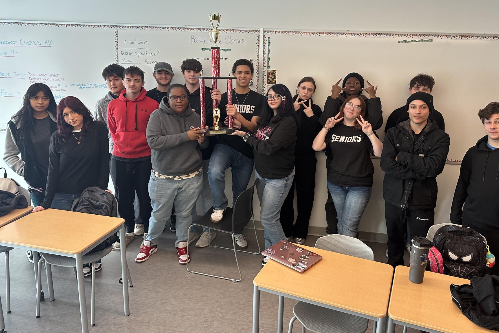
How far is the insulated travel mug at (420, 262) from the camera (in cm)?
186.6
